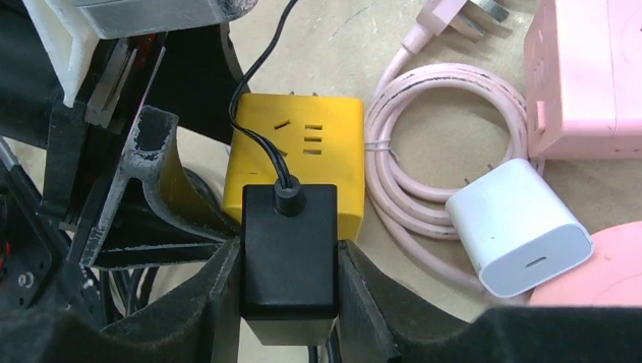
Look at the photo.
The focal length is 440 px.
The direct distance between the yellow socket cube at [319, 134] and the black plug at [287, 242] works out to 2.7 inches.
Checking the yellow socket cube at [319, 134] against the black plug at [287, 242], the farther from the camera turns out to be the yellow socket cube.
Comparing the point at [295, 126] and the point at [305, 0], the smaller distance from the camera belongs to the point at [295, 126].
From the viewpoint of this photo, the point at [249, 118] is 7.8 inches away.
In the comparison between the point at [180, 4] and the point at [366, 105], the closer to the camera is the point at [180, 4].
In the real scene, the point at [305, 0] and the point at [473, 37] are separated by 4.5 inches, point to point.
